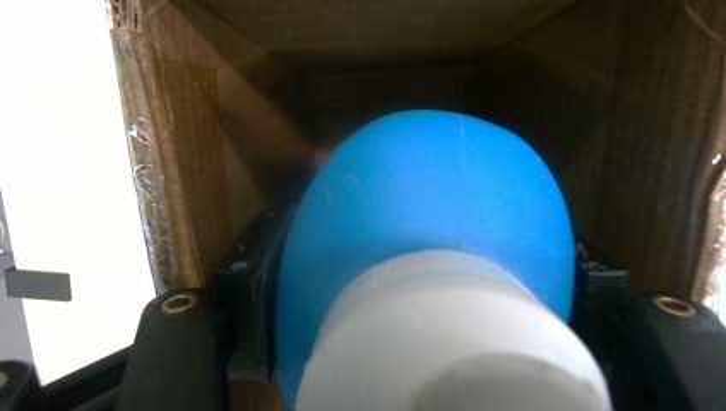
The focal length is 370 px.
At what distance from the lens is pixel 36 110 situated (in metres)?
0.238

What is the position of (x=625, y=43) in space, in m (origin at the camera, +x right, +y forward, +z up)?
(0.061, 0.085, 0.038)

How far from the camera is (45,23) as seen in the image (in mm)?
227

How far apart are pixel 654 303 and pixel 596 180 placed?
0.095 feet

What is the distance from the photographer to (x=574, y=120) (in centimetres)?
9.0

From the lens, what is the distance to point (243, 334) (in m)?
0.073

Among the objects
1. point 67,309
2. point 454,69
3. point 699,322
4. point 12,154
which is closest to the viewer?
point 699,322

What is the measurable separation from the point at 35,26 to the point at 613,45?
305 mm

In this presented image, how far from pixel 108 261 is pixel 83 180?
58 mm

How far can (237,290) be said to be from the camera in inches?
2.78

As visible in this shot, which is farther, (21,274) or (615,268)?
(21,274)

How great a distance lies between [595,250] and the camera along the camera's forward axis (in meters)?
0.080

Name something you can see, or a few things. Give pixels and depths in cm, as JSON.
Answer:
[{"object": "blue bottle", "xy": [428, 232], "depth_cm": 6.8}]

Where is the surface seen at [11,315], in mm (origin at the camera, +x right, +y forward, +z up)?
(-257, 270, -80)

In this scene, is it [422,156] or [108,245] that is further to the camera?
[108,245]

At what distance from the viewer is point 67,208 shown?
252mm

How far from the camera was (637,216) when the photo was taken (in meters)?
0.070
